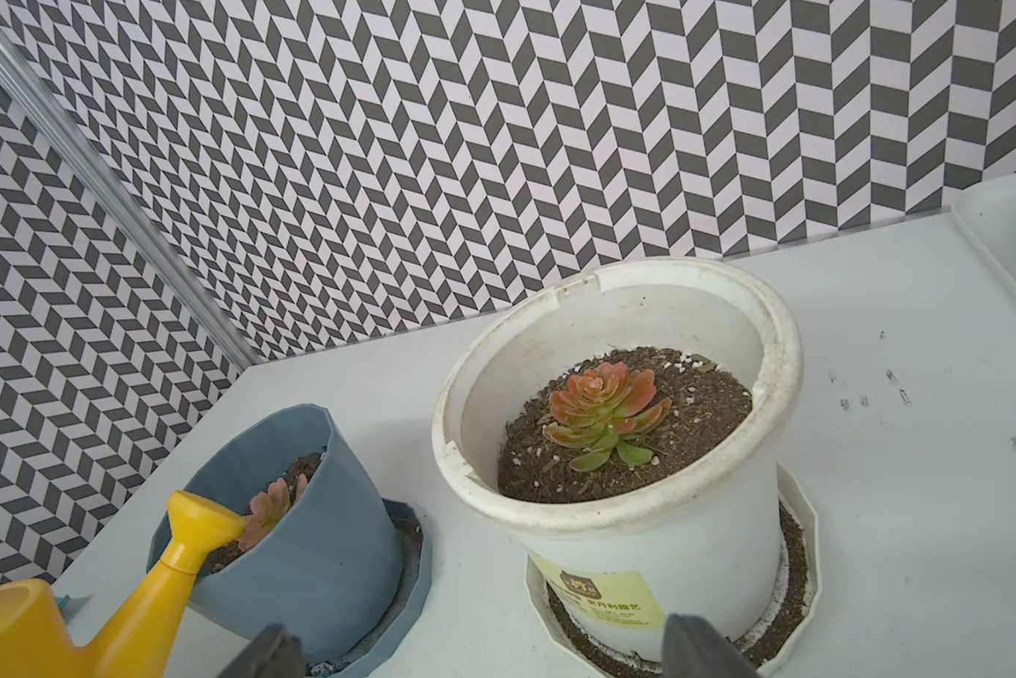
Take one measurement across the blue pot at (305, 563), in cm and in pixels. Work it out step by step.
Real span ~ 16.6 cm
Edge pixels: (221, 449), (349, 650)
Apparent span = sqrt((349 - 221)**2 + (650 - 449)**2) = 238 px
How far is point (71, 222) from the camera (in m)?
0.732
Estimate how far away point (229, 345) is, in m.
0.888
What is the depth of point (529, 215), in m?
0.542
